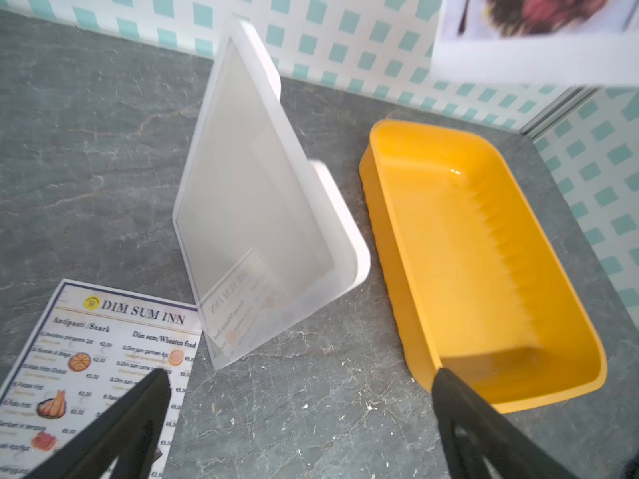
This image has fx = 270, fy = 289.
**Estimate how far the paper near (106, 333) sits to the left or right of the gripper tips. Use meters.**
0.179 m to the left, more or less.

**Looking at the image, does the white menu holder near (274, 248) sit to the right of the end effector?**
Nope.

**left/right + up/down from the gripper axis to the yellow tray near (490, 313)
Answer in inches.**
In the gripper's frame, pointing the fingers straight at the yellow tray near (490, 313) calls for a shift of 10.8 in to the right and 7.1 in down.

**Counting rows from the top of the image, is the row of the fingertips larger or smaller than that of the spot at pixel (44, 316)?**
The row number is larger for the fingertips.

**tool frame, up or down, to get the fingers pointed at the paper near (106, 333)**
In gripper coordinates, the vertical direction toward the paper near (106, 333) is down.

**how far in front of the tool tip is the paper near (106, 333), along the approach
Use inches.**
4.8 in or so.

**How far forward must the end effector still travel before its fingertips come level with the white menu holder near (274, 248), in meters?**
0.070 m or so.

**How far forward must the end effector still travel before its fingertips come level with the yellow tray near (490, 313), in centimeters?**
About 22.9 cm.

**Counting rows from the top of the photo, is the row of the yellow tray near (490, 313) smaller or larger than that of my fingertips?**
The row number is smaller for the yellow tray near (490, 313).

